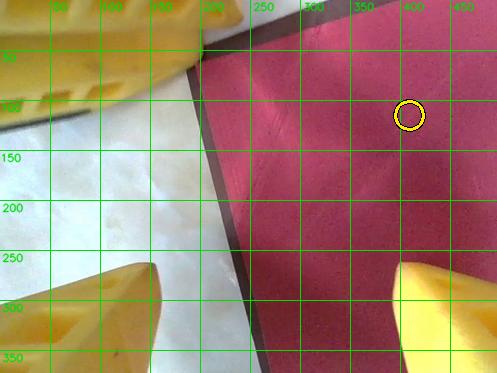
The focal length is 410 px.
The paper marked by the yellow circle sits 11 cm from the camera.
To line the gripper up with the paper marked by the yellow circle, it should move 3 cm right and 3 cm up.
